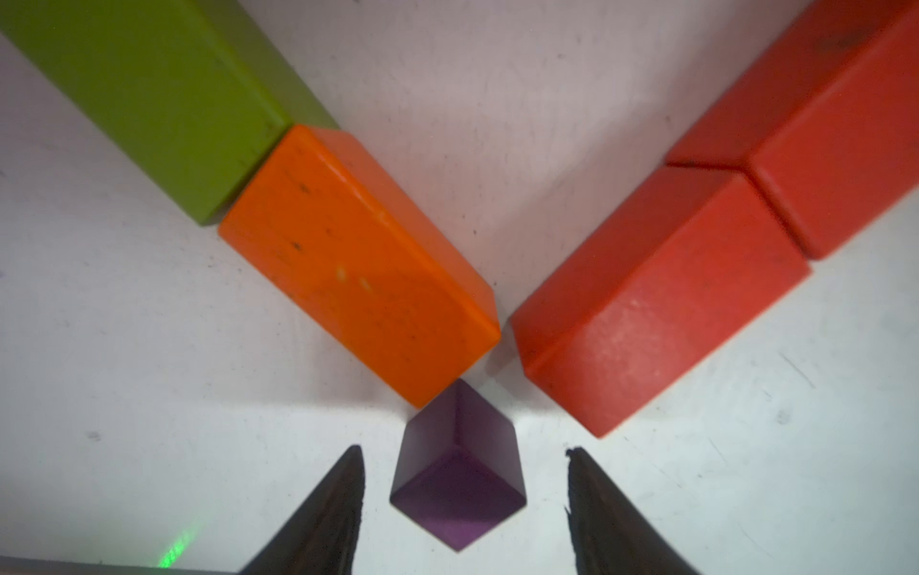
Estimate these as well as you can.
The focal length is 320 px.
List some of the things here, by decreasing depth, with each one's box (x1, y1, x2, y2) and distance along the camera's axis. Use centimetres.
1. purple block: [391, 380, 526, 551], 8.6 cm
2. red block: [511, 167, 809, 437], 6.9 cm
3. orange block: [219, 126, 500, 407], 6.6 cm
4. green block: [0, 0, 337, 223], 5.8 cm

